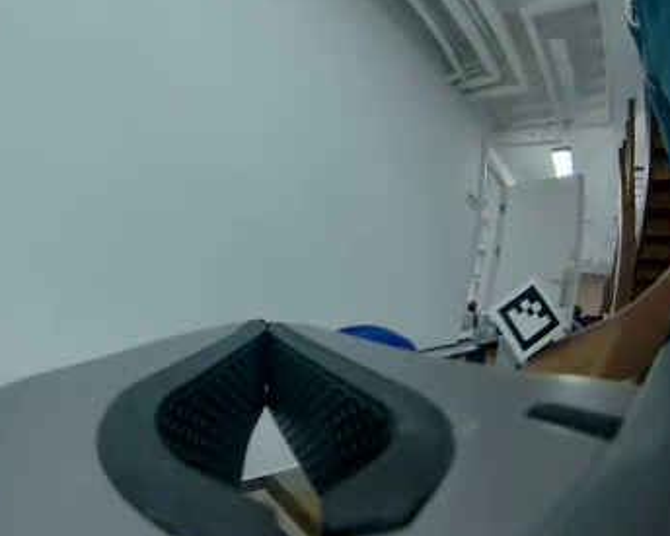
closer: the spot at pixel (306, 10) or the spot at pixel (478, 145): The spot at pixel (306, 10).
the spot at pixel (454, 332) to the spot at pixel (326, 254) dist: 1.67 metres.
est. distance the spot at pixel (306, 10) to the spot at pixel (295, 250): 1.00 metres.
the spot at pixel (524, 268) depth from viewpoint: 2.94 metres.
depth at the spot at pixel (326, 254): 1.21 metres.
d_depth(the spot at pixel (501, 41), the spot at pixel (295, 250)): 0.31 metres.
